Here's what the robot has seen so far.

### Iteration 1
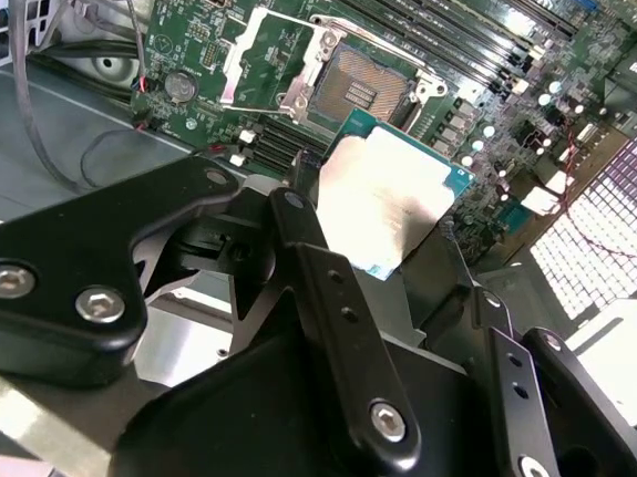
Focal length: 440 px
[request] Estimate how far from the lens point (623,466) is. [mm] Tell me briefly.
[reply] 83 millimeters.
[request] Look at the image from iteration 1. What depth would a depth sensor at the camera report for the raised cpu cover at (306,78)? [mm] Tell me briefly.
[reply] Somewhere near 290 millimeters.
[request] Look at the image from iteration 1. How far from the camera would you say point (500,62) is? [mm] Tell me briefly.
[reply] Maybe 281 millimeters.

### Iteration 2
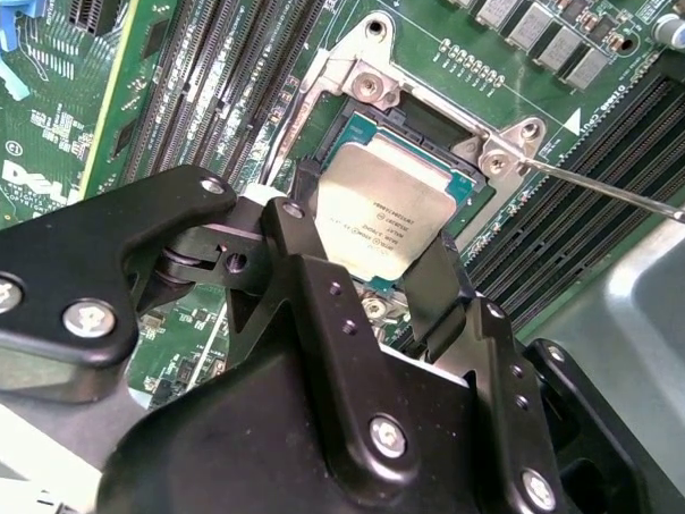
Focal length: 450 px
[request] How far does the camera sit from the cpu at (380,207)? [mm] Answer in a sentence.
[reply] The depth is 143 millimeters.
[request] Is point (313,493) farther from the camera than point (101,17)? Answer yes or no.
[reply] no
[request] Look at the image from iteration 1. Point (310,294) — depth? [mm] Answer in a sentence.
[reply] I'd say 81 millimeters.

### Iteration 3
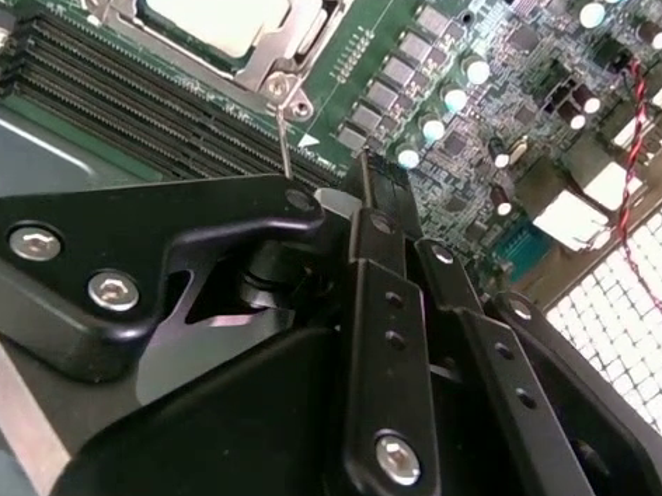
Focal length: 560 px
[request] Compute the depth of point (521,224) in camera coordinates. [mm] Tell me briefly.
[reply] Estimated at 232 millimeters.
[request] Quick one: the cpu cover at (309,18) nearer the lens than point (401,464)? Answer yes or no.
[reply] no

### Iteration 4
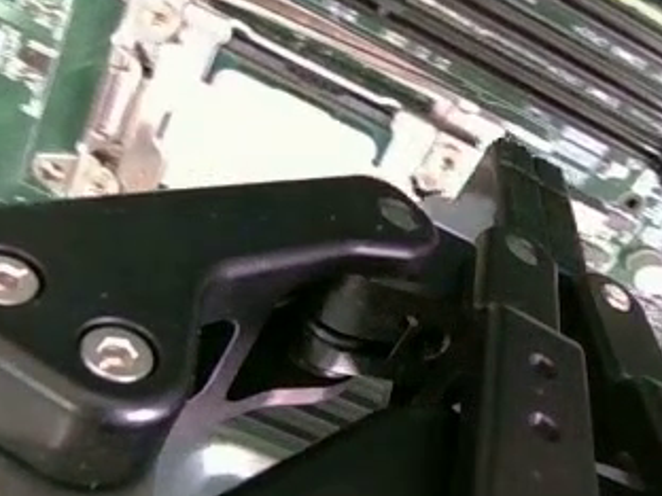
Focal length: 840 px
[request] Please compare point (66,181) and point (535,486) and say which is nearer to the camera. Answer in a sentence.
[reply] Pretty sure it's point (535,486).
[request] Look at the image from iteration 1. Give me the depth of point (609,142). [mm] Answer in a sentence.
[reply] The camera is 289 millimeters from point (609,142).
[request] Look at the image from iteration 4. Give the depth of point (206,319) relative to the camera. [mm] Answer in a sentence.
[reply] That's 93 millimeters.
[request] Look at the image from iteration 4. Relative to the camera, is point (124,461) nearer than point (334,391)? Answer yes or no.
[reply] yes
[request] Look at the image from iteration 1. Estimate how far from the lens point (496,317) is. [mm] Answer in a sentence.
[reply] The depth is 112 millimeters.
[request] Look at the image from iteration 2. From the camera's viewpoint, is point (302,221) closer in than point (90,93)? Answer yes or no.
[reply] yes
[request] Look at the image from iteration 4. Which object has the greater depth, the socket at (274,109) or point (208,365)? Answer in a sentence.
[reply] That's the socket at (274,109).
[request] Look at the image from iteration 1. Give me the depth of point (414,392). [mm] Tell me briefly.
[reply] 81 millimeters from the camera.
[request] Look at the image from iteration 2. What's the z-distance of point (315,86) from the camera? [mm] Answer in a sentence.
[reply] Its depth is about 128 millimeters.
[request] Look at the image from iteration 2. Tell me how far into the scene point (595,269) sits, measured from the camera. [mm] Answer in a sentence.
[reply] It's about 167 millimeters away.
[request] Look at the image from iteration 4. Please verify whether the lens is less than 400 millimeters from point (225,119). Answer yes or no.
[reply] yes
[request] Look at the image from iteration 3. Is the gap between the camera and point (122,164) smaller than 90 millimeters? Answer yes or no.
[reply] no
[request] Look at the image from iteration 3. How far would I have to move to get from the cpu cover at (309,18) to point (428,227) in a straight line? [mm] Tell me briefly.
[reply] Roughly 100 millimeters.
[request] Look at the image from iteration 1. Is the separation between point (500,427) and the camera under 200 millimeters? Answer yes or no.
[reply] yes
